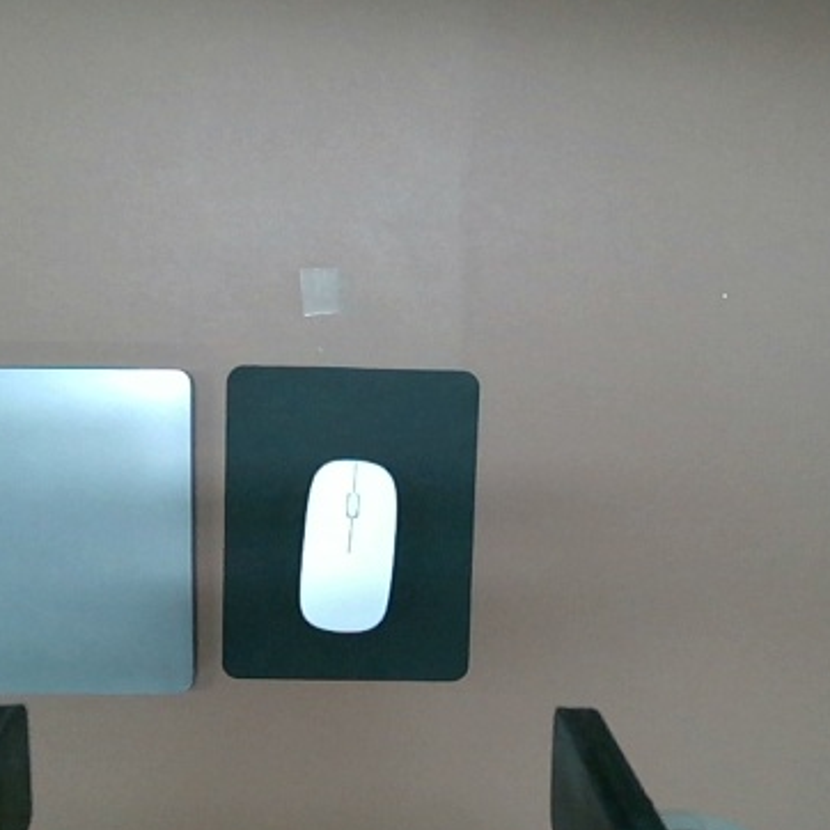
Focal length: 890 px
The gripper's remaining advance to be level with the mouse is 0.410 metres.
The left-right offset of the mouse with respect to the end effector is 0.010 metres to the right.
